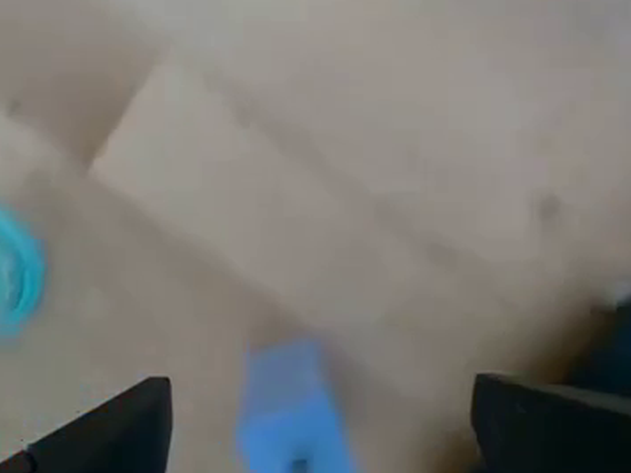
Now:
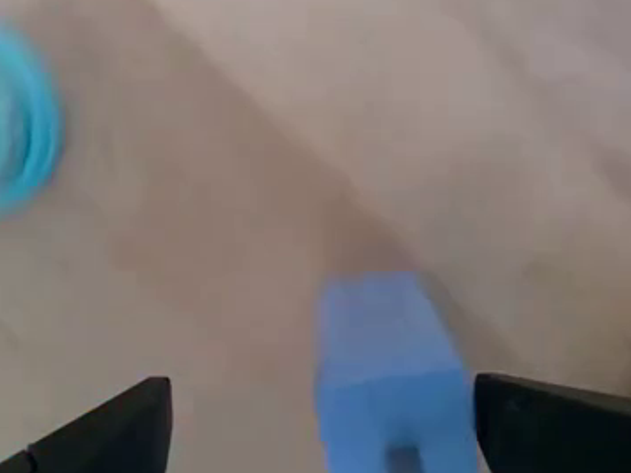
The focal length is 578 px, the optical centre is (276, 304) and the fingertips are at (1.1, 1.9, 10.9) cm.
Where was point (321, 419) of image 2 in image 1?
[239, 446]
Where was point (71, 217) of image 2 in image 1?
[56, 330]
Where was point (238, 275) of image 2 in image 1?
[181, 357]
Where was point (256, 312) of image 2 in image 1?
[197, 382]
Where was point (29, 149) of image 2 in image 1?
[22, 288]
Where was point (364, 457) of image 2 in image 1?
[272, 469]
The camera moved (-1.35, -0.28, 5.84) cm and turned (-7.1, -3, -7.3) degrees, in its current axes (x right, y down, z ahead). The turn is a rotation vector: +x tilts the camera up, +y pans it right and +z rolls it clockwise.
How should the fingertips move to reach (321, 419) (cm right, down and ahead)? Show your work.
In image 1: (239, 446)
Lens distortion: small
With the camera's turn undone = (239, 446) rotated by (7.1, 3, 7.3) degrees = (257, 368)
Disparity in x = 257 - 321 = -64 px
Pixels from centre = 257 - 276 = -19 px
Depth = (focal length * move right - pixels from centre * move ahead) / disparity = (578 * (-1.35) - (-19) * 5.84) / (-64) = (-780.3 - (-110.96)) / (-64) = -669.34 / (-64) = 10.5 cm
Right of the camera = (x - centre x) * depth / focal length = (321 - 276) * 10.5 / 578 = 0.8 cm
Down from the camera = (y - centre y) * depth / focal length = (419 - 304) * 10.5 / 578 = 2.1 cm
Offset = (right, down, depth) - fingertips = (0.8, 2.1, 10.5) - (1.1, 1.9, 10.9) = (-0.3, 0.2, -0.4) cm
Is that point where the fingertips would close? yes
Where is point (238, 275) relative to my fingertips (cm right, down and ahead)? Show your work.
In image 1: (181, 357)
Lens distortion: small
With the camera's turn undone = (181, 357) rotated by (7.1, 3, 7.3) degrees = (211, 275)
Disparity in x = 211 - 238 = -27 px
Pixels from centre = 211 - 276 = -65 px
Depth = (focal length * move right - pixels from centre * move ahead) / disparity = (578 * (-1.35) - (-65) * 5.84) / (-27) = (-780.3 - (-379.6)) / (-27) = -400.7 / (-27) = 14.8 cm
Right of the camera = (x - centre x) * depth / focal length = (238 - 276) * 14.8 / 578 = -1.0 cm
Down from the camera = (y - centre y) * depth / focal length = (275 - 304) * 14.8 / 578 = -0.7 cm
Offset = (right, down, depth) - fingertips = (-1.0, -0.7, 14.8) - (1.1, 1.9, 10.9) = (-2.1, -2.6, 3.9) cm
Is that point where the fingertips would close? no
